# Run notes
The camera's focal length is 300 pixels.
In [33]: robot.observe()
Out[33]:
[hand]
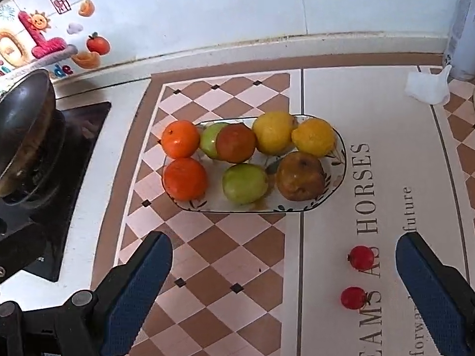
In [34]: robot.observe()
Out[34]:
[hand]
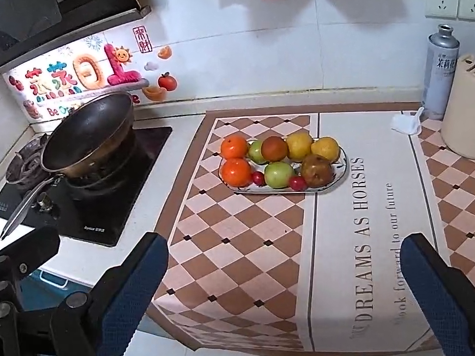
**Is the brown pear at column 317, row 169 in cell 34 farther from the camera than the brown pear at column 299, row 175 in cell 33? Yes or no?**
yes

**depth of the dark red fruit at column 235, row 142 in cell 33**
roughly 387 mm

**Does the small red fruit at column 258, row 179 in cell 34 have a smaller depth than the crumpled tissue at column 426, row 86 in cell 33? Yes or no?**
no

